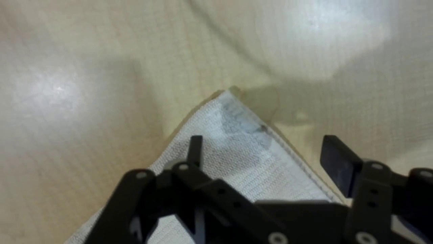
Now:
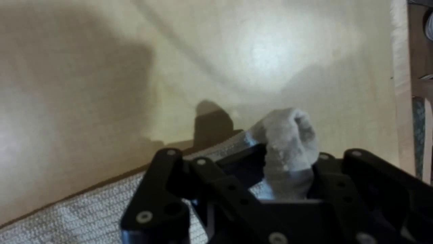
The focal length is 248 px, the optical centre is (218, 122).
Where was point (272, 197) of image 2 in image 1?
on the gripper
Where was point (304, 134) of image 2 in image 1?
moved
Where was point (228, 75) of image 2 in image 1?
out of view
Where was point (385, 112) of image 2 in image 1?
out of view
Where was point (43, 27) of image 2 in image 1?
out of view
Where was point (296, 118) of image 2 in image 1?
moved
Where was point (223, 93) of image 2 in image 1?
out of view
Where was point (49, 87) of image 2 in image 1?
out of view
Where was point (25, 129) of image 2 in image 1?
out of view
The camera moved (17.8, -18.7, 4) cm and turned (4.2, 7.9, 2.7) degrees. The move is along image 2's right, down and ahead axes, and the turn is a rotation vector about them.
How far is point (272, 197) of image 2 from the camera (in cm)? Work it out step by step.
In image 1: it moves with the camera, so can't triangulate
Depth ≈ 9.0 cm
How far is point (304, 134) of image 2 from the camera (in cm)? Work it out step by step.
In image 1: it moved, so can't triangulate
Depth ≈ 13.7 cm
